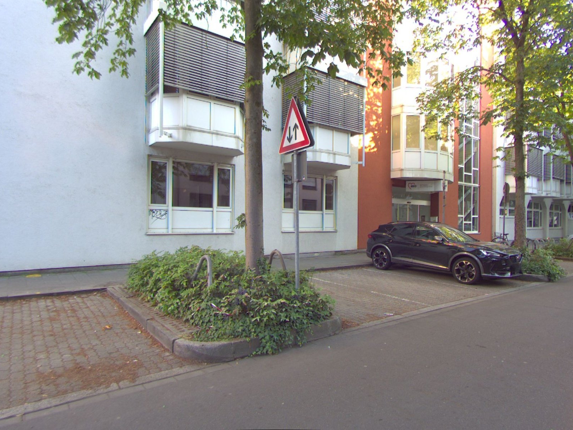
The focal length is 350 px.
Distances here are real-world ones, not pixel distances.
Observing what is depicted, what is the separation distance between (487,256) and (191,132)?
8.12m

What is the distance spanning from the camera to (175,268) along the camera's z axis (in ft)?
16.9

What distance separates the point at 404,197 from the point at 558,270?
829 centimetres

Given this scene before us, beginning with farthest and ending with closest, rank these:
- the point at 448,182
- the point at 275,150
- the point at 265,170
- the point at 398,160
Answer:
the point at 448,182 → the point at 398,160 → the point at 265,170 → the point at 275,150

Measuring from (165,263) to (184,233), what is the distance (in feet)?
15.8

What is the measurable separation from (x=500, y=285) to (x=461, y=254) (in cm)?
110

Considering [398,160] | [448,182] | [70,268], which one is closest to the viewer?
[70,268]

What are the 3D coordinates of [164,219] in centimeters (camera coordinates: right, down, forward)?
(-353, 13, 1010)

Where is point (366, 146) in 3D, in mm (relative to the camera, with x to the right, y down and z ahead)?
(3593, -2953, 15910)

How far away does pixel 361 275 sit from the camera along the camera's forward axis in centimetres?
952

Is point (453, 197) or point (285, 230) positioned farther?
point (453, 197)

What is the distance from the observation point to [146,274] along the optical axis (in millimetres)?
6069

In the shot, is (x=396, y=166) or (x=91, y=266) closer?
(x=91, y=266)

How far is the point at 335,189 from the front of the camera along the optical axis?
1426cm

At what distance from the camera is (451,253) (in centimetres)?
957

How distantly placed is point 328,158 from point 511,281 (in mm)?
6466

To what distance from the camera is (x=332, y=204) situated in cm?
1428

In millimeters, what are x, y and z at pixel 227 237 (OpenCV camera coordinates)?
(-1903, 684, 11292)

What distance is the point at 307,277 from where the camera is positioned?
8969mm

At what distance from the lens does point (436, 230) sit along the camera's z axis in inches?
394

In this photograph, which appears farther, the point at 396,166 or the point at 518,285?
the point at 396,166

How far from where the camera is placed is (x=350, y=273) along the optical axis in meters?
9.81

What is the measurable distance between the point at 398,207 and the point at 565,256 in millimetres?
8320
